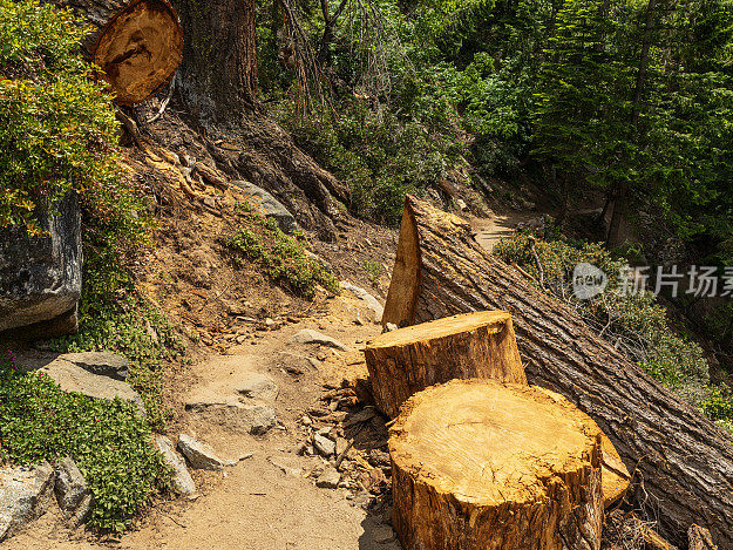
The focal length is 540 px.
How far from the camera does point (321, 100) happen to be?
383 inches

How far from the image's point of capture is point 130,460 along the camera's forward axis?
335 centimetres

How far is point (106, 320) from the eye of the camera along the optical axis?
4278 mm

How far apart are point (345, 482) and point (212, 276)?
3031mm

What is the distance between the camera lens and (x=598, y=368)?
4553mm

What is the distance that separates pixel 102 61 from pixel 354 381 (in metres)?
3.91

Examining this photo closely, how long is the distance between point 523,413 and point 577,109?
13.8 metres

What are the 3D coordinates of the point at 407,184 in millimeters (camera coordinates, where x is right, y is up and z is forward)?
(952, 2091, 12553)

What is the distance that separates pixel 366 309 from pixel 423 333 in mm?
2869

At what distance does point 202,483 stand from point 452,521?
1791mm

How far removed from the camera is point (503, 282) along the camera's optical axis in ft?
16.2

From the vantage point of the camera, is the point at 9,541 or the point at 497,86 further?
the point at 497,86

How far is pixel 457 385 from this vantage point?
376 cm

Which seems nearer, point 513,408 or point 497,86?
point 513,408

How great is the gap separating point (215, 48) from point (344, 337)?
4.74 meters

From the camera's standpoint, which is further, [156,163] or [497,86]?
[497,86]

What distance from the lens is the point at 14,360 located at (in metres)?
3.40

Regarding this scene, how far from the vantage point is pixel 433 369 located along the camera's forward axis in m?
4.06

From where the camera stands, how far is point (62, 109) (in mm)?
3482

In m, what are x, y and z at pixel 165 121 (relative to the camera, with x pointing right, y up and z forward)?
(-2.72, 2.08, 7.32)

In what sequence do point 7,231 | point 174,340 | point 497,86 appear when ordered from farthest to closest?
point 497,86, point 174,340, point 7,231

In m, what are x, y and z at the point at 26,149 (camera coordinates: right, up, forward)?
(-2.05, 0.75, 3.24)

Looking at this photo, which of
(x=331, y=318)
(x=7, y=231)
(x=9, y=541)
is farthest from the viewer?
(x=331, y=318)
